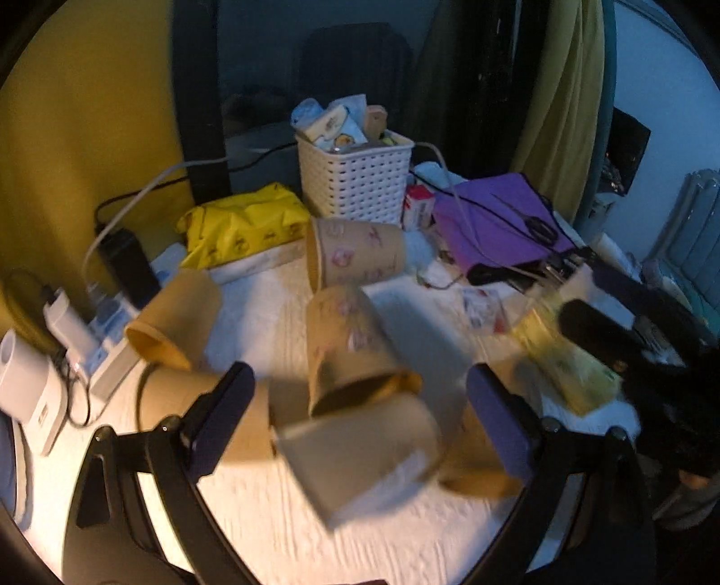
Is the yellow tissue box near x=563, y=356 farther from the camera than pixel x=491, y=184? no
